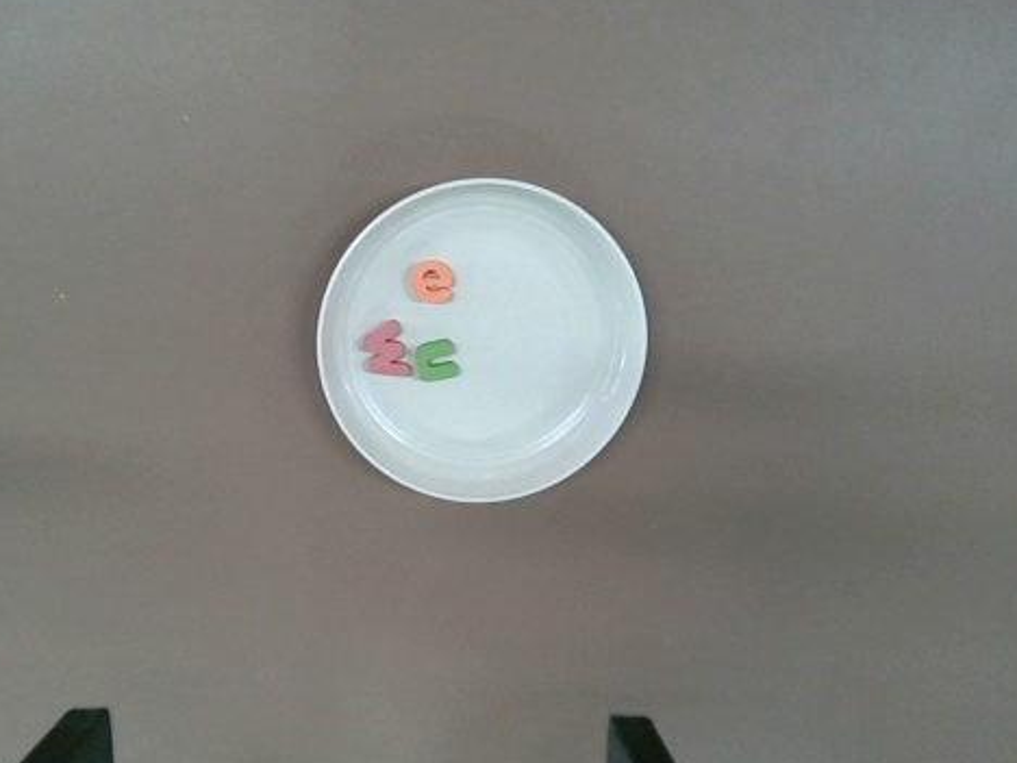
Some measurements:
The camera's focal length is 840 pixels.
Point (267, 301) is 0 millimeters above the work surface.
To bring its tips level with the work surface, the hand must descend 381 millimeters.
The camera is 519 millimeters above the work surface.
